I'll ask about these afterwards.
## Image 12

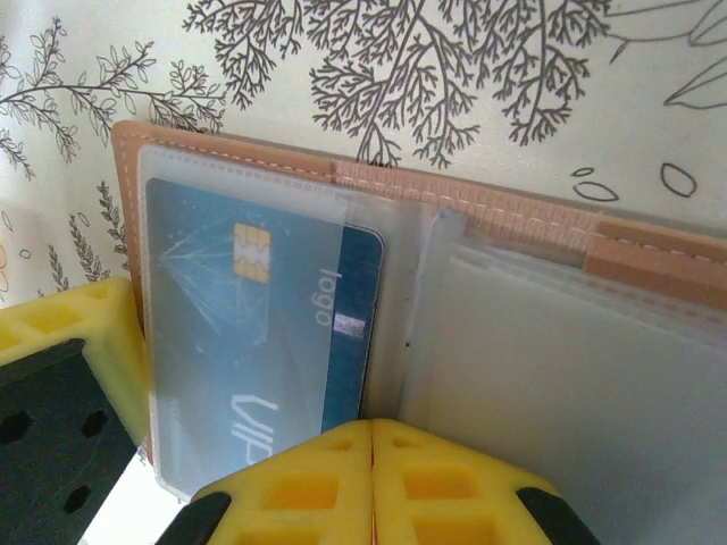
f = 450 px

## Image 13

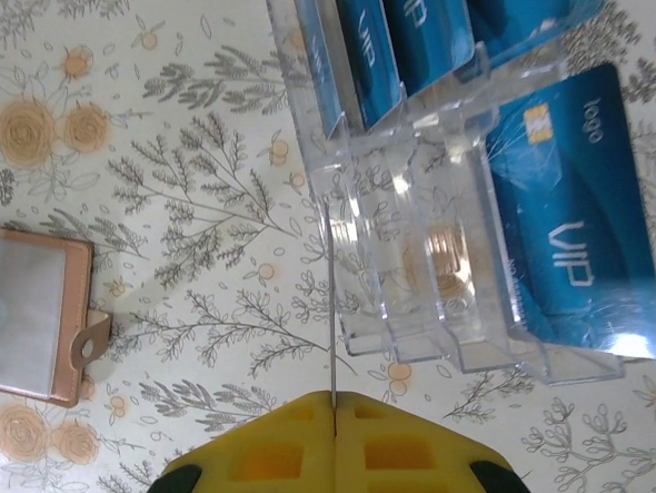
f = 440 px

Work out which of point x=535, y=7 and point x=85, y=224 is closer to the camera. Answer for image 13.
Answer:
point x=535, y=7
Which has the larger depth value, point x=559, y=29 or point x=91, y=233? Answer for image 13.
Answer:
point x=91, y=233
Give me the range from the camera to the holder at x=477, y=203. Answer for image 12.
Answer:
73 mm
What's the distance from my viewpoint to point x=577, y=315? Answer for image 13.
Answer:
141 mm
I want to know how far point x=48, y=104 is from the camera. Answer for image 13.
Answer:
261 mm
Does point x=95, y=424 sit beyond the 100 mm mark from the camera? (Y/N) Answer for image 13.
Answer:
Y
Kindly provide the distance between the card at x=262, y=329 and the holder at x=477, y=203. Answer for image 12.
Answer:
50 mm
